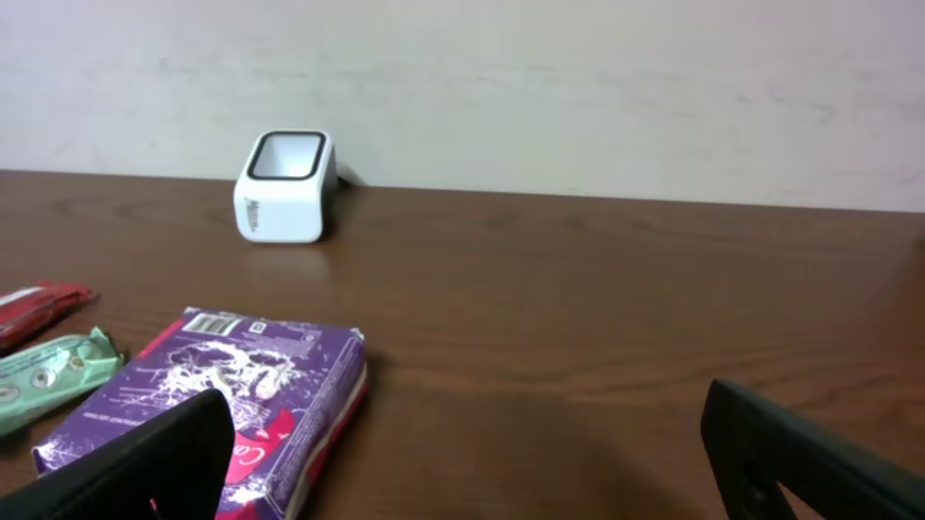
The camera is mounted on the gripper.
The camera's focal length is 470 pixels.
Between saying the purple box @ (284, 367) is on the photo's right and saying it is on the photo's left, which is the mistake, the second or the first?
the first

If I flick the purple box @ (284, 367) sideways toward whichever left-or-right border of the image is closest, does it go right or left?
left

Would a small pan to the left move the teal packet @ (62, 367) closer to the edge of the picture?
no

